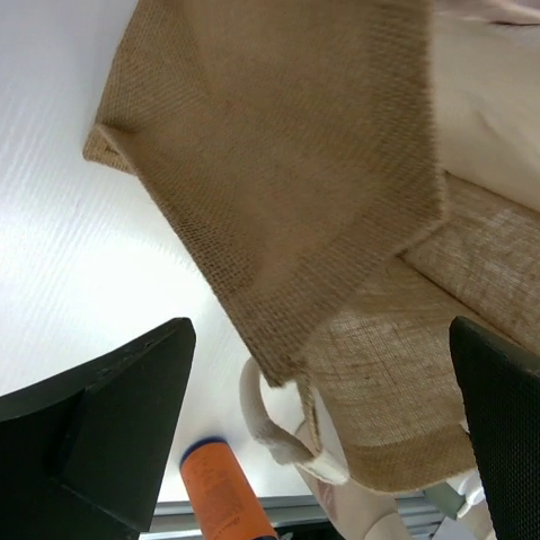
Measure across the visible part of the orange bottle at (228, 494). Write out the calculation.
Actual size ≈ 5.4 cm
Endpoints: (194, 512), (249, 484)
Size in the image = √((249 - 194)² + (512 - 484)²) = 62 px
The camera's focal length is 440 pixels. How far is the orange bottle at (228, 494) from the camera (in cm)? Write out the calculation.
Distance from the camera = focal length · actual size / size in the image = 440 · 5.4 / 62 = 38.3 cm
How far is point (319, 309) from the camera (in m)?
0.13
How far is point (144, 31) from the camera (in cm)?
27.6
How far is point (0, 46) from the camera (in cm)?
25.4
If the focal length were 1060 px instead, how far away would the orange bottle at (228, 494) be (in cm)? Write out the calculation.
Distance from the camera = focal length · actual size / size in the image = 1060 · 5.4 / 62 = 92.3 cm
